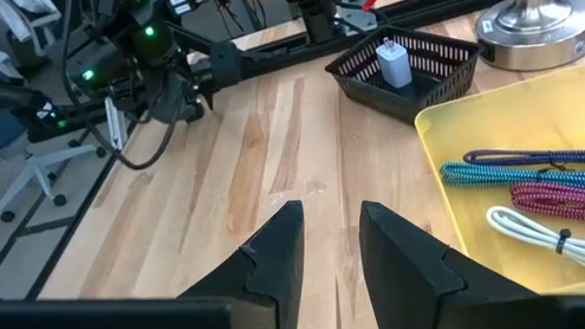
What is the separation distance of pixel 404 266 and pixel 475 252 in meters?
0.270

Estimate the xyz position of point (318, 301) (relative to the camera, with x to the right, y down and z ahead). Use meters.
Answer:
(0.022, 0.117, 0.331)

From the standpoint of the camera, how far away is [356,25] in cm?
61.5

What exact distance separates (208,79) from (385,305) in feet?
1.675

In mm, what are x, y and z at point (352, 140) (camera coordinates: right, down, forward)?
(73, -30, 463)

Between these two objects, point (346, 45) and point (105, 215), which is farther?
point (346, 45)

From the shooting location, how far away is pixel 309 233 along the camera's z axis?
1.266ft

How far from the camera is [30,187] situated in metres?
2.959

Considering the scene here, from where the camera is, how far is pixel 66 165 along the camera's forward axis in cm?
299.5

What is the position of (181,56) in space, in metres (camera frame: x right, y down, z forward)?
(-0.146, -0.142, 0.504)

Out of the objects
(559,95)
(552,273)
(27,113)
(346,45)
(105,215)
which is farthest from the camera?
(27,113)

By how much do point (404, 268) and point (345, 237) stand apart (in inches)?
11.77

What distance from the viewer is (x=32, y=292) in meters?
0.477

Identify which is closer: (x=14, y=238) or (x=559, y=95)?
(x=559, y=95)

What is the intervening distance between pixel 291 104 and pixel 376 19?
0.204 metres

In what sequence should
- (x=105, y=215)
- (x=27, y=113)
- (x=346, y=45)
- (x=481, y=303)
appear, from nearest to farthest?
1. (x=481, y=303)
2. (x=105, y=215)
3. (x=346, y=45)
4. (x=27, y=113)

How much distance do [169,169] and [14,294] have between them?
215.9 cm

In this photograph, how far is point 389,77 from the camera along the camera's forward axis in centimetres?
49.6

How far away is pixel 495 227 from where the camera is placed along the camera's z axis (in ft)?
0.982

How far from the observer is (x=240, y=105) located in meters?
0.621

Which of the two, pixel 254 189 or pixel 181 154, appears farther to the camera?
pixel 181 154

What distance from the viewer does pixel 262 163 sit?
492 mm

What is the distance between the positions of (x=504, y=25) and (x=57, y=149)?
3222 millimetres
